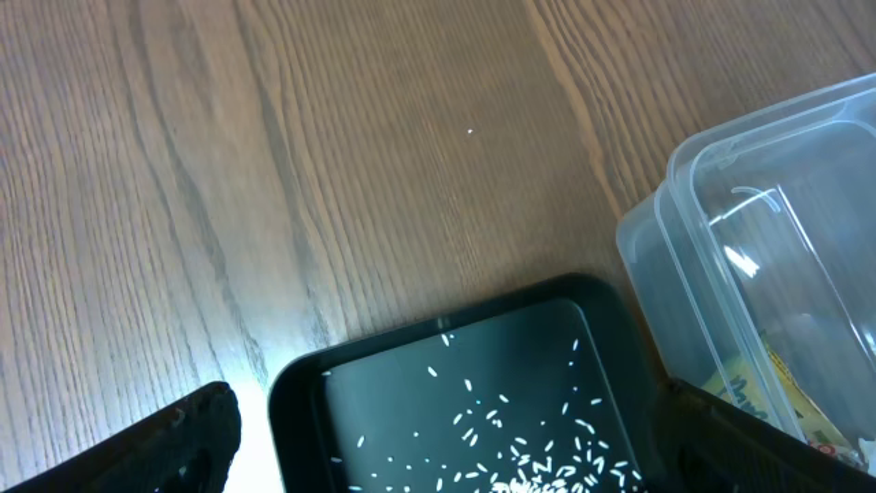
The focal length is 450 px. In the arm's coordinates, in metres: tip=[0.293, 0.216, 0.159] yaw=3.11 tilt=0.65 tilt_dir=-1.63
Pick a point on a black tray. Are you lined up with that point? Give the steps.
Black tray: at (360, 390)
Where the gripper would land if lowered vertically: (432, 362)
Error right in the image ≈ -0.040 m
Error up in the image ≈ -0.017 m
Image right, in the arm's axes = (cos(yaw), sin(yaw)) = (cos(3.11), sin(3.11)) = (-1.000, 0.032)
Image up, in the arm's axes = (-sin(yaw), cos(yaw)) = (-0.032, -1.000)
Move = error right * image right + error up * image up = -0.040 * (-1.000, 0.032) + (-0.017) * (-0.032, -1.000) = (0.041, 0.016) m
New position = tip + move = (0.293, 0.216) + (0.041, 0.016) = (0.334, 0.232) m
Distance to move = sqrt(0.041^2 + 0.016^2) = 0.044 m
Lined up (within 0.02 m)? 0.044 >= 0.02, so no
